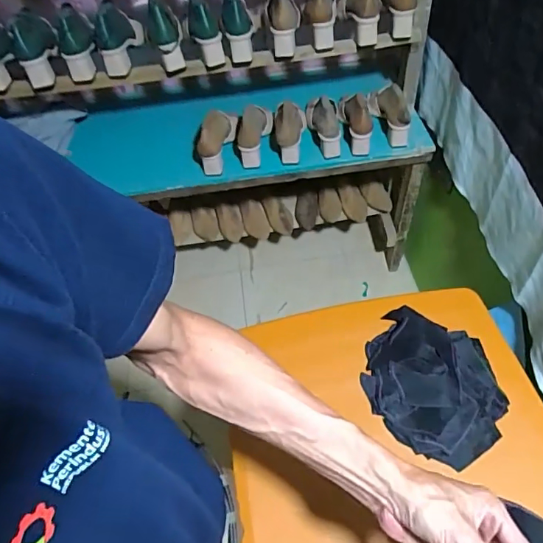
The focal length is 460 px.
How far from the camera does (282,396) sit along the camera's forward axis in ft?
1.42

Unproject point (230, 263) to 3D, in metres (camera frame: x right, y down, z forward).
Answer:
(-0.162, -0.036, 1.865)

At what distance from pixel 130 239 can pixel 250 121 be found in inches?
39.31

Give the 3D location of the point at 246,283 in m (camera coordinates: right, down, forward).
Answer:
(-0.096, 0.043, 1.843)

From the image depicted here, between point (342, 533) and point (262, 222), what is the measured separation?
1107mm

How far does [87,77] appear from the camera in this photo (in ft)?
3.51

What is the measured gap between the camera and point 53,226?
256mm

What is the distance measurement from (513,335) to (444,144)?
21.48 inches

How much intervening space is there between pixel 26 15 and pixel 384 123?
0.88 metres

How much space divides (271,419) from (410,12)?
0.99 m

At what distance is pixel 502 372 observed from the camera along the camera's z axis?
0.75m

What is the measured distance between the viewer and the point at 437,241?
1529 mm

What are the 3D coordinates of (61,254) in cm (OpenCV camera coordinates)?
(-11.4, -1.0, 26.1)

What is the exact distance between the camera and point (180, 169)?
1332 millimetres

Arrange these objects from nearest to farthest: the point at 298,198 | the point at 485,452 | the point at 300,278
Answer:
the point at 485,452 < the point at 298,198 < the point at 300,278

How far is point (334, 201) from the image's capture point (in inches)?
62.15

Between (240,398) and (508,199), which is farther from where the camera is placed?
(508,199)

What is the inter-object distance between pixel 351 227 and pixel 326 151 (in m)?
0.68

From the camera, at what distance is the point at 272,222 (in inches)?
63.61

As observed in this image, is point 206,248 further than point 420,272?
Yes

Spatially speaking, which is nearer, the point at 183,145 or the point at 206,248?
the point at 183,145

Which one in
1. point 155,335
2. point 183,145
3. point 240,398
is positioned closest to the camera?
point 155,335

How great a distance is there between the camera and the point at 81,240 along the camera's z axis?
0.920ft
